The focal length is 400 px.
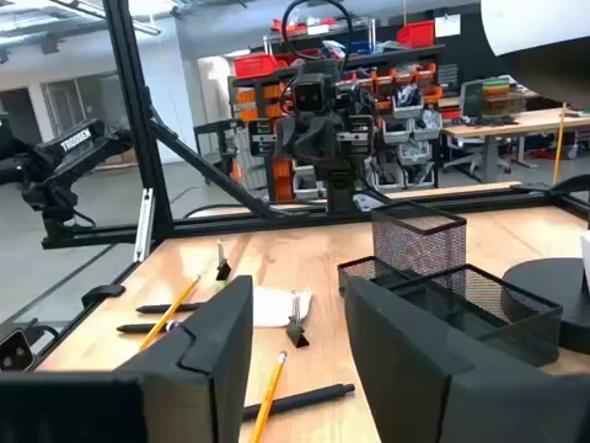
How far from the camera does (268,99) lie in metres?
2.522

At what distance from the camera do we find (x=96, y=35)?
180.53 inches

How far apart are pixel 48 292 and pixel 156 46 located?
335.4cm

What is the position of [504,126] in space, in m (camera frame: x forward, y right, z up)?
(2.207, 1.104, 0.506)

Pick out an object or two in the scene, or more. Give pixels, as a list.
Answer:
- black mesh organizer (452, 299)

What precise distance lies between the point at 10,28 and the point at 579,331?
5.943 meters

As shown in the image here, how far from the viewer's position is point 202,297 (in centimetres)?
53.4

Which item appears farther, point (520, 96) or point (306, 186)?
point (520, 96)

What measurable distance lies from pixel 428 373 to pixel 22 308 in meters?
2.986

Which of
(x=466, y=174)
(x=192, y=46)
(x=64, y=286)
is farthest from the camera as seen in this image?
(x=192, y=46)

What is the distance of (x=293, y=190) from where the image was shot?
2.451m

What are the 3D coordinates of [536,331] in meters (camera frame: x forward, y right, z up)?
(0.340, 0.195, -0.090)

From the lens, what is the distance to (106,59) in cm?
466.4

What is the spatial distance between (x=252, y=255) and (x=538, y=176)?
11.894ft

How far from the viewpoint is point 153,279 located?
60.3 centimetres

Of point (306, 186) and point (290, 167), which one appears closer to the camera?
point (306, 186)

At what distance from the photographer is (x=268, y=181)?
2684 mm

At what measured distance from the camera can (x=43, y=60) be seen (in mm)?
4565
